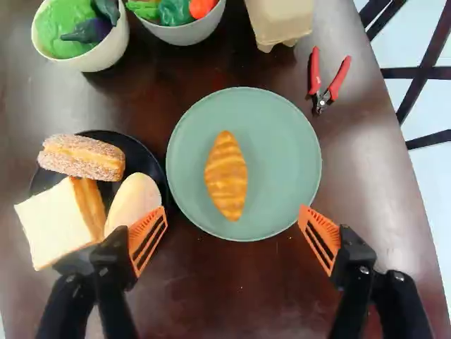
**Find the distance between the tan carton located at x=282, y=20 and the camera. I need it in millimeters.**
257 mm

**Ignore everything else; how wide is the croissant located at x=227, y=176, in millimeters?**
68 mm

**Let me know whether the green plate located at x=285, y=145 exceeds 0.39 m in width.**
no

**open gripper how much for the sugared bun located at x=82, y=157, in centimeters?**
6.2 cm

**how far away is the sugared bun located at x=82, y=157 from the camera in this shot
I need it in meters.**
0.246 m

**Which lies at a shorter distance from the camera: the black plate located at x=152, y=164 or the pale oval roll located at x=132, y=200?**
the pale oval roll

